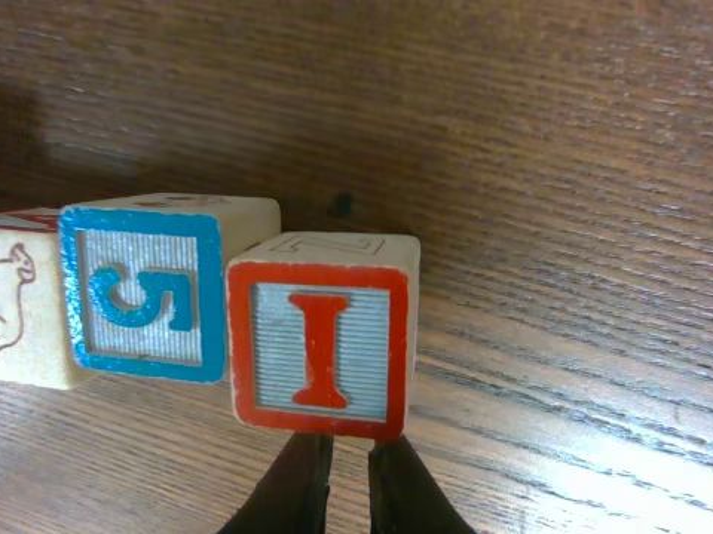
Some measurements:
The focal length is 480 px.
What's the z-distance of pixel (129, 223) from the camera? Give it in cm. Approx. 7.8 cm
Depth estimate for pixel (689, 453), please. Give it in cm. Approx. 10.2 cm
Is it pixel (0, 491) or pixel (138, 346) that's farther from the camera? Pixel (0, 491)
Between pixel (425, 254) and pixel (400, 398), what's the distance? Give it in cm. Approx. 3.7 cm
